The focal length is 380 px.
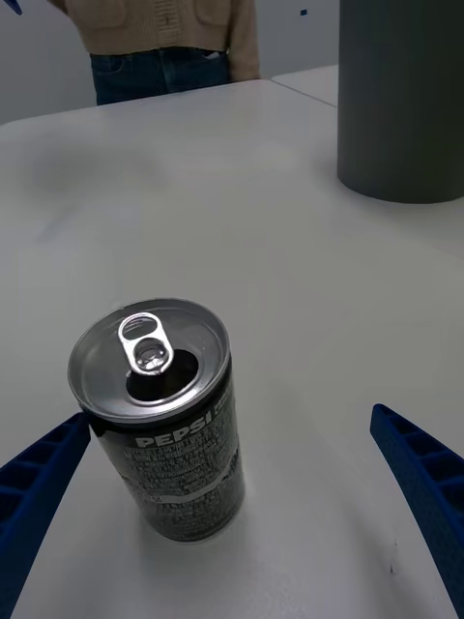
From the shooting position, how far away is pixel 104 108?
0.78 meters

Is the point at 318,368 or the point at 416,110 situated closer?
the point at 318,368

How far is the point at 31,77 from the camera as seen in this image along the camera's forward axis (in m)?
1.53

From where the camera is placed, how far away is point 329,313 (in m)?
0.28

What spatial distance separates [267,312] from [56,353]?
0.499ft

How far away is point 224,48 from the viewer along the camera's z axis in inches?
35.19

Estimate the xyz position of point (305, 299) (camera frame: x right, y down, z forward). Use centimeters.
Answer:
(6.0, -1.0, 29.2)

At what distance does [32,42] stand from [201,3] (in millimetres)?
1054

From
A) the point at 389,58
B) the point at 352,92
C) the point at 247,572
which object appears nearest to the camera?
the point at 247,572

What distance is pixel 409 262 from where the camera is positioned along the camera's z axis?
322mm

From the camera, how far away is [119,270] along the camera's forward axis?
1.096 ft

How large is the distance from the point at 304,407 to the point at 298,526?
65mm

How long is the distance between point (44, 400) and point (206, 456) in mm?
148

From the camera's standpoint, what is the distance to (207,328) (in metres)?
0.13

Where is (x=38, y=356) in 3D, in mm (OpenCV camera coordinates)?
(-131, 31, 262)

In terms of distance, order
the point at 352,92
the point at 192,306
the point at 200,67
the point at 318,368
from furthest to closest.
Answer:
the point at 200,67
the point at 352,92
the point at 318,368
the point at 192,306

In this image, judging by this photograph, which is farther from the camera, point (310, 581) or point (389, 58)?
point (389, 58)

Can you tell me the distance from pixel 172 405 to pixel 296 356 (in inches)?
5.97

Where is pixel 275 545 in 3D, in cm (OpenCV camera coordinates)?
(2.1, 10.3, 16.6)

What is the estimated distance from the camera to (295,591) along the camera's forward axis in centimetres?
15.4

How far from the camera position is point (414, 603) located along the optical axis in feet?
0.49

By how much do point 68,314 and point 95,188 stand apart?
0.24 meters
